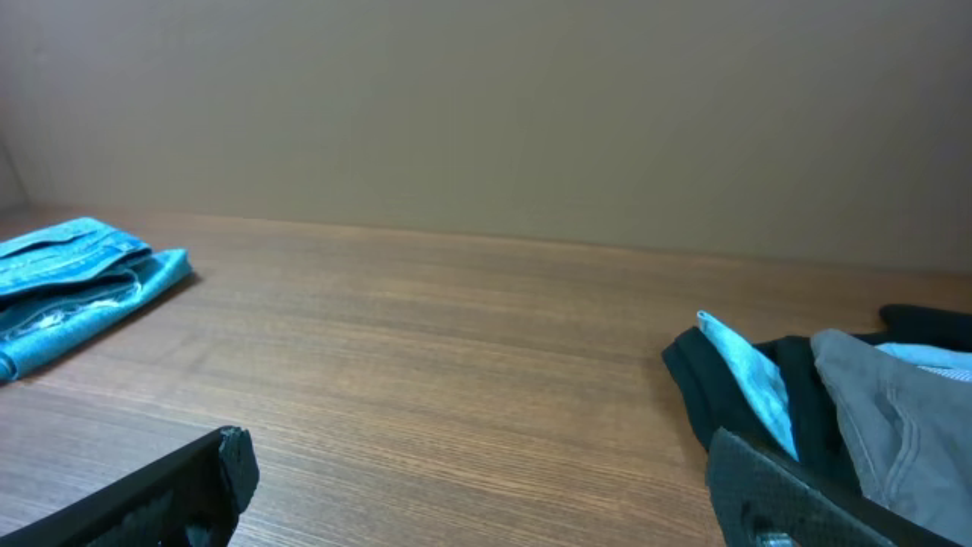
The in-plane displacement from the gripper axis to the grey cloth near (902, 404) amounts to 27.4 cm right and 14.0 cm down.
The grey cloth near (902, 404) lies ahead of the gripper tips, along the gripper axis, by 18.4 cm.
